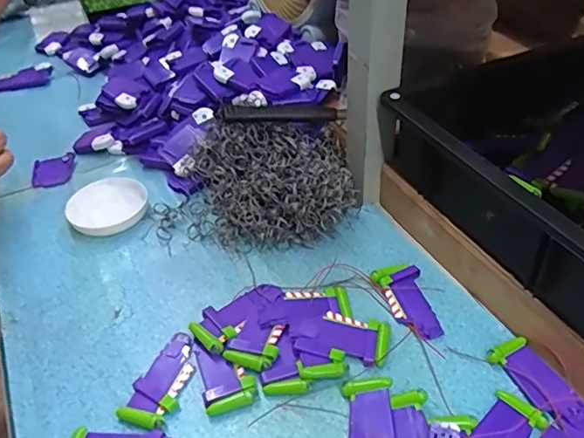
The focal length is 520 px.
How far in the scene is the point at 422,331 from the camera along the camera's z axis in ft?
1.576

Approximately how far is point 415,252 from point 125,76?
546mm

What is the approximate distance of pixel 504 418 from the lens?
1.334 ft

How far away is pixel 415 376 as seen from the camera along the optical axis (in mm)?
449

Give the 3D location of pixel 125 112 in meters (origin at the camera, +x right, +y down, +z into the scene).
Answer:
(-0.243, -0.157, 0.775)

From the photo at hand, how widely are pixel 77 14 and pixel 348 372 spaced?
1.088m

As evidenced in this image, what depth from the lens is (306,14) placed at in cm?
77.2

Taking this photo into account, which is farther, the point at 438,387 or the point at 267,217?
the point at 267,217

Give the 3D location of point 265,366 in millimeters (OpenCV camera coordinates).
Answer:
(-23, 129, 457)

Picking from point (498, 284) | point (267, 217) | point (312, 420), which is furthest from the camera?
point (267, 217)

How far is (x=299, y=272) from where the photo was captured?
1.821 ft

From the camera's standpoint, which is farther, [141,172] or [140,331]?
[141,172]

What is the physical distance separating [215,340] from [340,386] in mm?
121

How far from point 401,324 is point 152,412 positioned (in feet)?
0.770

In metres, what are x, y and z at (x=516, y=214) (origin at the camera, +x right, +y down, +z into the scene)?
(0.181, -0.004, 0.407)

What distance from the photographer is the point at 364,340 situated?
1.539 feet

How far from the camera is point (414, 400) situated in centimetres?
41.8

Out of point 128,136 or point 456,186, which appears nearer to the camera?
point 456,186

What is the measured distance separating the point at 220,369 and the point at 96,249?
0.227 meters

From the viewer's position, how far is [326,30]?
757 mm

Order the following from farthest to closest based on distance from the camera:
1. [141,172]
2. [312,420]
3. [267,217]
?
[141,172], [267,217], [312,420]

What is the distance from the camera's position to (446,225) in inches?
20.45

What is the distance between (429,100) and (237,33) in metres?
0.361
